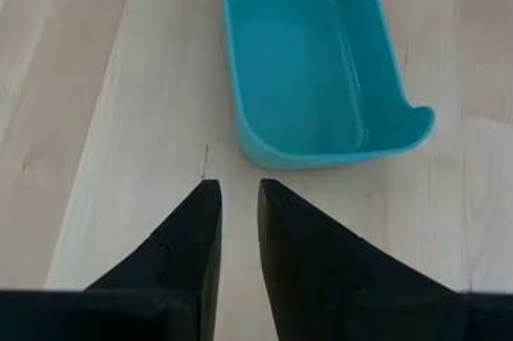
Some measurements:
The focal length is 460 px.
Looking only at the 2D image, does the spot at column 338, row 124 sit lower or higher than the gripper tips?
Higher.
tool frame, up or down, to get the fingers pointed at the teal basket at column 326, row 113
Down.
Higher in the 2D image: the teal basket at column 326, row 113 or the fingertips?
The teal basket at column 326, row 113.
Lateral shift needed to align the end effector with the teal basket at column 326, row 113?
Right: 7.5 centimeters.
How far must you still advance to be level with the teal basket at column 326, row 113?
18.3 centimeters.
